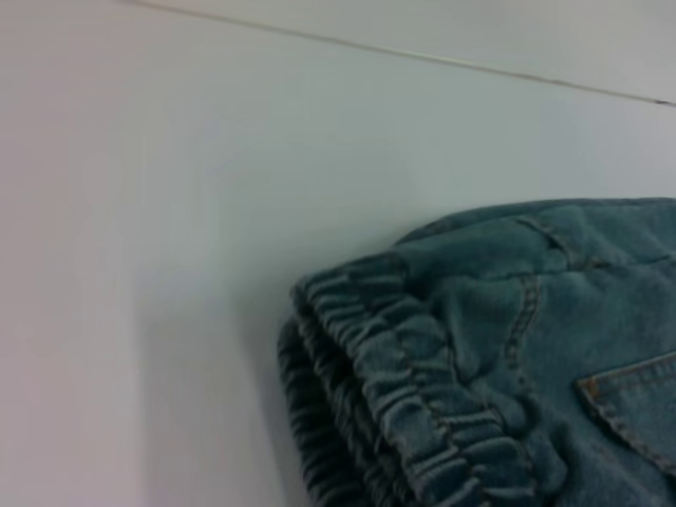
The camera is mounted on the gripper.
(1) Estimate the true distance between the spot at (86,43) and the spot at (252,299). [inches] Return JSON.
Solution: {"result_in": 5.4}
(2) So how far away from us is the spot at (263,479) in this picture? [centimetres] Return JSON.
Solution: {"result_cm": 20.7}
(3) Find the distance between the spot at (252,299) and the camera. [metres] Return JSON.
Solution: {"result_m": 0.242}
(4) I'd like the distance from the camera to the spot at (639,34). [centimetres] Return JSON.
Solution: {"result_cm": 56.0}
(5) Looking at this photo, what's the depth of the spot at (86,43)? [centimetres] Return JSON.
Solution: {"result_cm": 28.1}
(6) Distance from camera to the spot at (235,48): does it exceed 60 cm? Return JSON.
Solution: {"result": false}
